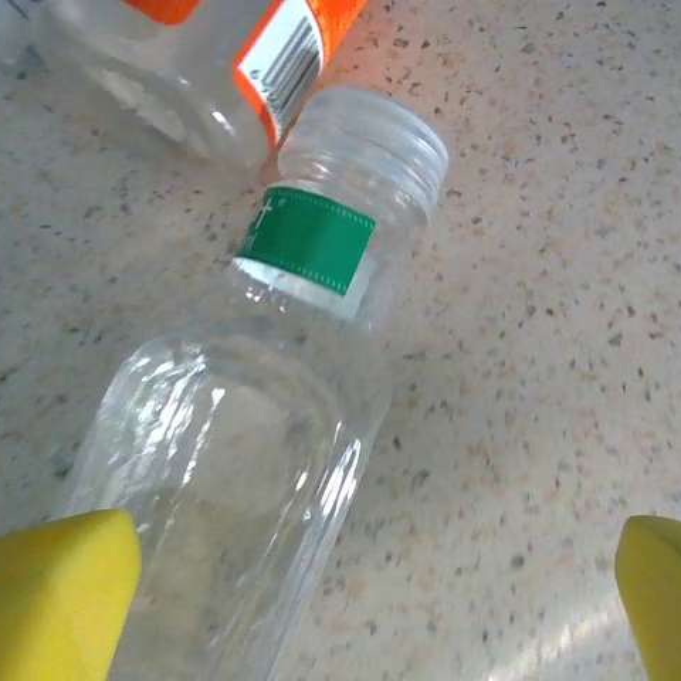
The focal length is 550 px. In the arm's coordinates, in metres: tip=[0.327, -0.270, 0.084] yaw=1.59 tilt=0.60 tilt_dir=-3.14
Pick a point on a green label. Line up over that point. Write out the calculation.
Green label: pixel (307, 234)
Spot straight below the gripper: (375, 486)
Error right in the picture ≈ -0.016 m
Error up in the picture ≈ 0.060 m
Picture right, in the arm's axes = (cos(yaw), sin(yaw)) = (cos(1.59), sin(1.59)) = (-0.019, 1.000)
Picture up, in the arm's axes = (-sin(yaw), cos(yaw)) = (-1.000, -0.019)
Move = error right × picture right + error up × picture up = -0.016 × (-0.019, 1.000) + 0.060 × (-1.000, -0.019) = (-0.060, -0.017) m
Goal = tip + move = (0.327, -0.270) + (-0.060, -0.017) = (0.267, -0.287) m
Distance to move = √((-0.060)² + (-0.017)²) = 0.062 m
Already lined up (within 0.02 m)? 0.062 ≥ 0.02, so no
